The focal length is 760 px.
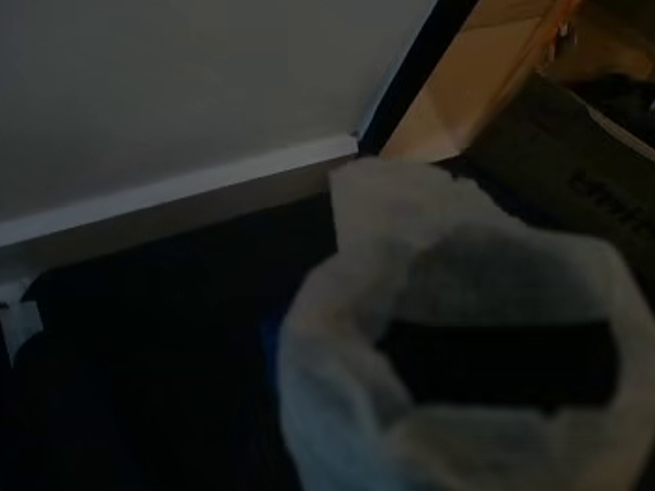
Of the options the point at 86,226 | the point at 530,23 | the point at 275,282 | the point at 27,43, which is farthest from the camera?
the point at 530,23

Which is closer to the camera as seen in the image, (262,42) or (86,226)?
(262,42)

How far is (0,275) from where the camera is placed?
0.603 metres

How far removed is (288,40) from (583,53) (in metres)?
0.485

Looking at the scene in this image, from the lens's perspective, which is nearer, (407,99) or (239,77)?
(239,77)

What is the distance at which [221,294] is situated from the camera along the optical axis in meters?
0.660

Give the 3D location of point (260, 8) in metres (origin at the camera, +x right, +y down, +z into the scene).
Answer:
(-0.036, -0.128, 0.411)

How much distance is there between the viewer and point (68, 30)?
0.368 m

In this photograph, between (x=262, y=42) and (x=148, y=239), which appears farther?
(x=148, y=239)

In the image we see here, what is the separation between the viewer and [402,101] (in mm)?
594

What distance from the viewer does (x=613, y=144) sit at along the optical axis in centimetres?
62.2

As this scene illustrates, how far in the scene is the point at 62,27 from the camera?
1.196 ft

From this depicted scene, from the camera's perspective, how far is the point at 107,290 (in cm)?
63.9

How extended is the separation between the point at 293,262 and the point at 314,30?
0.270 meters

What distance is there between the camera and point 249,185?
0.632 meters

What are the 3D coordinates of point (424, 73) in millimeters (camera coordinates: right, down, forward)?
(72, -127, 559)

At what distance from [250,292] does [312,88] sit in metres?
0.207

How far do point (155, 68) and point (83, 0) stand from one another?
0.082 meters

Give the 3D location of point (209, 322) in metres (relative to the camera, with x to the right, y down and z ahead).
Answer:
(-0.099, 0.064, 0.649)

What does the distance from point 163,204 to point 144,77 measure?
18.1cm

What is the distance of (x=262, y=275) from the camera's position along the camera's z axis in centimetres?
67.5

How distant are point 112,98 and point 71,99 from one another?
2.5cm

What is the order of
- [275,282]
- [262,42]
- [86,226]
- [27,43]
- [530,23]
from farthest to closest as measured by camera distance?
[530,23]
[275,282]
[86,226]
[262,42]
[27,43]
